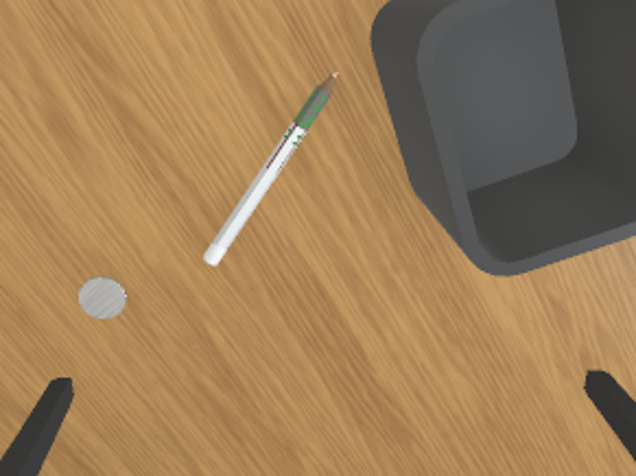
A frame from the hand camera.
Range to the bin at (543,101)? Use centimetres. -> Around 29.1 centimetres.
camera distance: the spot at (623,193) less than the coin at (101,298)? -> Yep
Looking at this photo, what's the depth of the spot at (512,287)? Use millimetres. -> 336 millimetres.
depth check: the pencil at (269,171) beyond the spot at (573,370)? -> Nope
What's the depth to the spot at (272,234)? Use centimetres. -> Looks like 30.5 centimetres.
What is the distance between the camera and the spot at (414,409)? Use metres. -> Somewhere near 0.363 metres.
